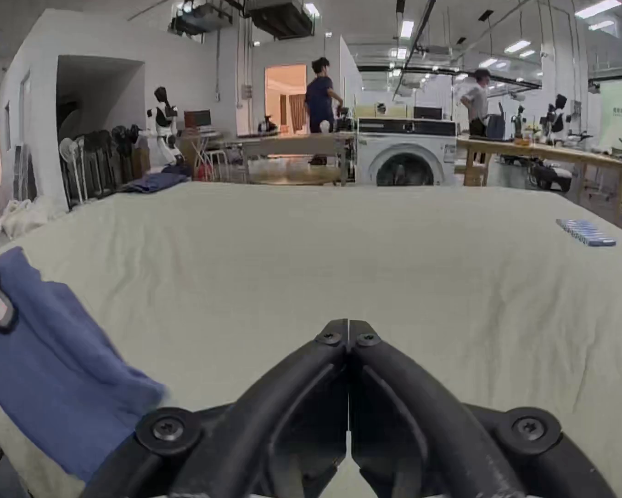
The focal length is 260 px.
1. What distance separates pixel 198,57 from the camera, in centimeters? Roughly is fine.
454 centimeters
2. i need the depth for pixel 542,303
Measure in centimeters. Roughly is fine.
29 centimeters
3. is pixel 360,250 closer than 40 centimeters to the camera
no
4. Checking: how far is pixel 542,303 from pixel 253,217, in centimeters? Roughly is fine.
68 centimeters
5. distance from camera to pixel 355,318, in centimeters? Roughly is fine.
35 centimeters
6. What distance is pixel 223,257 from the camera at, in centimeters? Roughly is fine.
52 centimeters
